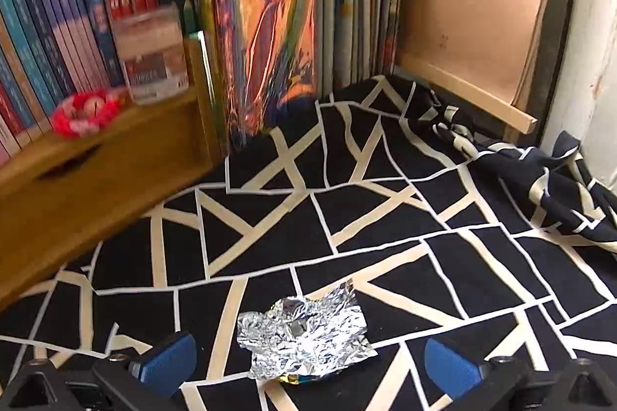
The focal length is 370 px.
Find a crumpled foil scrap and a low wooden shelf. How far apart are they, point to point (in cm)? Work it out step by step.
Crumpled foil scrap: pixel (306, 340), depth ≈ 18.3 cm
Low wooden shelf: pixel (72, 180), depth ≈ 22.9 cm
Gap in the image plane ≈ 20.2 cm
Depth gap = 22.9 − 18.3 = 4.6 cm
Total distance = √(gap in the image plane² + depth gap²) = √(20.2² + 4.6²) = 20.7 cm
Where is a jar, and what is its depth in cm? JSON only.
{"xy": [151, 57], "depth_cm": 21.1}
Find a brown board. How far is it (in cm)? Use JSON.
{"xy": [466, 22], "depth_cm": 26.4}
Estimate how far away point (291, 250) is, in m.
0.243
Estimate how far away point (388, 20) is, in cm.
29.9
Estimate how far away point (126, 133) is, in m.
0.240
